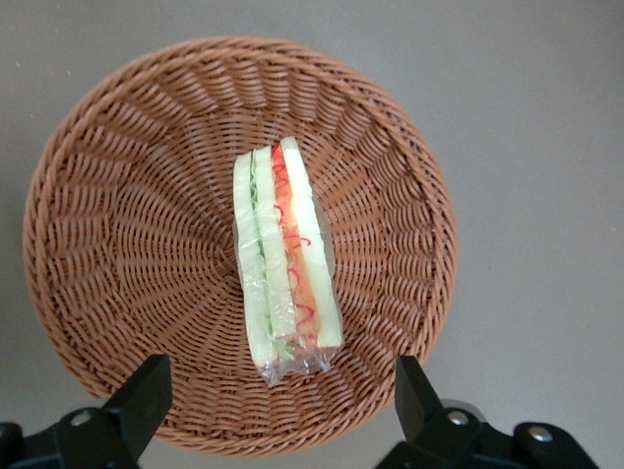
Quick one: depth of the basket at (126, 223) in m? Number only.
0.296
Which has the larger depth value, the spot at (12, 274) or the wrapped sandwich at (281, 263)?
spot at (12, 274)
What's the range from the camera to the spot at (474, 363) in m? Number only.
0.338
